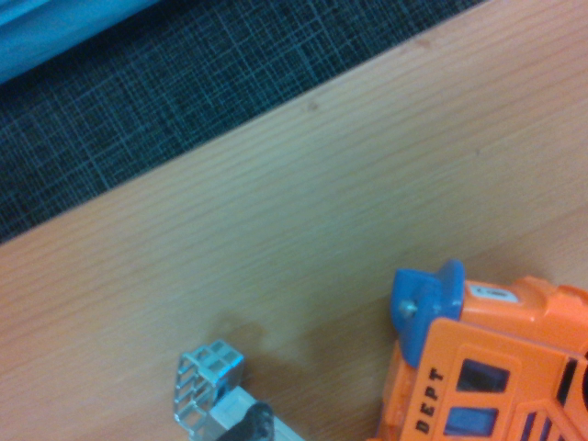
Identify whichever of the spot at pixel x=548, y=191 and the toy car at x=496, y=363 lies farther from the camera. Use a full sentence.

Of the spot at pixel x=548, y=191 and the toy car at x=496, y=363, the one sitting further away is the spot at pixel x=548, y=191.

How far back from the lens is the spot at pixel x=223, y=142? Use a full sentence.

Looking through the camera, the spot at pixel x=223, y=142 is about 18.2 cm away.

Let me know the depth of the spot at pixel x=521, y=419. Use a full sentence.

As far as I can tell, the spot at pixel x=521, y=419 is 13.1 cm from the camera.

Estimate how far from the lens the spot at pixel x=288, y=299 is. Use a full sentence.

The spot at pixel x=288, y=299 lies at roughly 18.0 cm from the camera.

